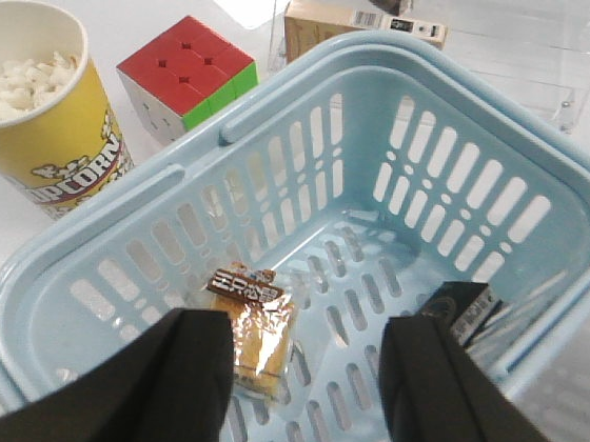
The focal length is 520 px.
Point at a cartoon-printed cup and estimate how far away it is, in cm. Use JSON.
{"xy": [47, 132], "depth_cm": 35.0}
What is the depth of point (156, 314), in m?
0.380
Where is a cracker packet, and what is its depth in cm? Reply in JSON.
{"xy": [258, 305], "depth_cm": 38.9}
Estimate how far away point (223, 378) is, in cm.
10.4
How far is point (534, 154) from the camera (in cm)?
30.6
